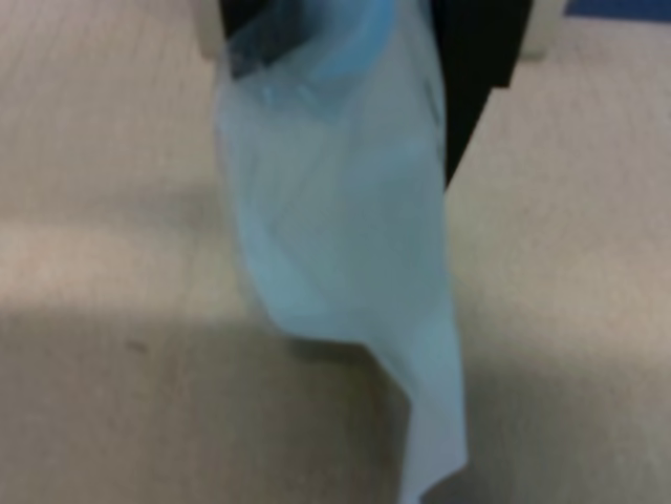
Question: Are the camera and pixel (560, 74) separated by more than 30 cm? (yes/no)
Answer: No

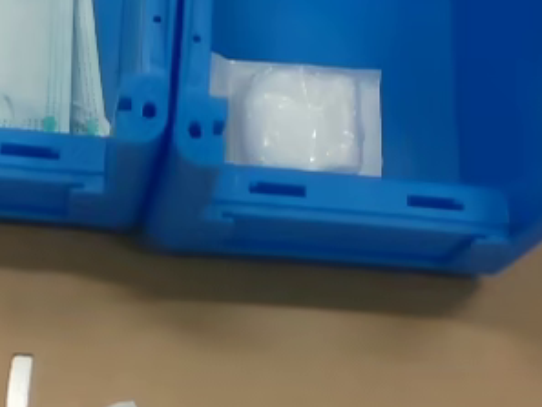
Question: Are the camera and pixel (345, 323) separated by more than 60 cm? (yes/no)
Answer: No

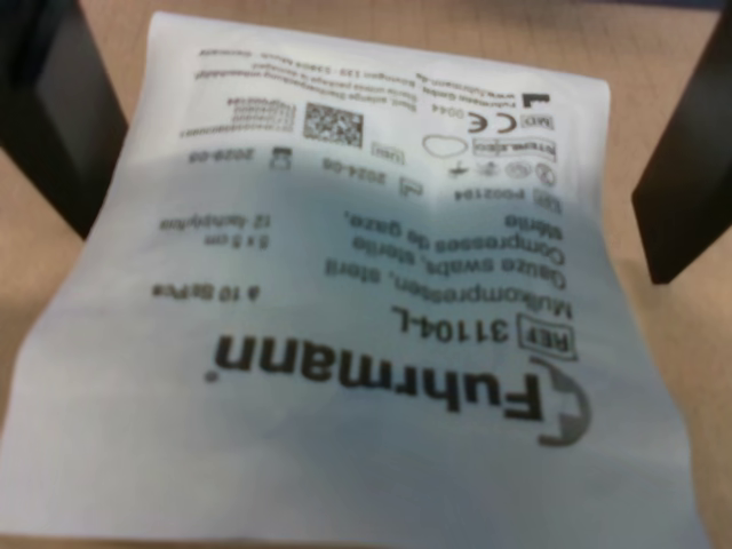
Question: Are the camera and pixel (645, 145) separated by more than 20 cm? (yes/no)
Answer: No

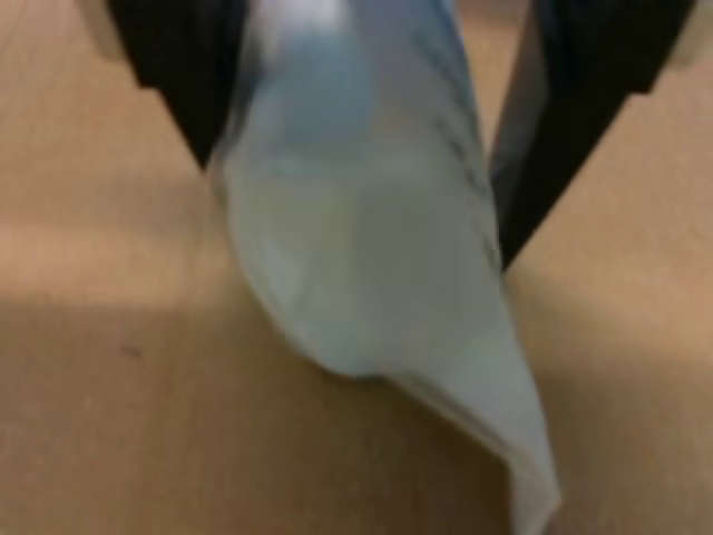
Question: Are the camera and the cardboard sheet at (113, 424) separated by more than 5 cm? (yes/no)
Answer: Yes

